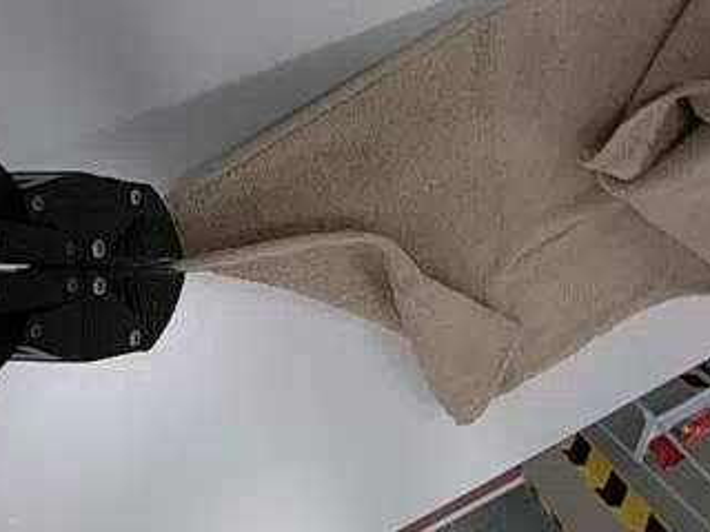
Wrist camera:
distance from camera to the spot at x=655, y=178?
29.4 cm.
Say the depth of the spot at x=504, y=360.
37.9 cm.
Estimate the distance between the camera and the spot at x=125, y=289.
16.4 cm.
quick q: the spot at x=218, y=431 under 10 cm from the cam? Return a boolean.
False
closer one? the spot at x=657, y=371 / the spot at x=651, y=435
The spot at x=657, y=371.
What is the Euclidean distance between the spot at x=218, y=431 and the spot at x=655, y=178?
32.1 cm.
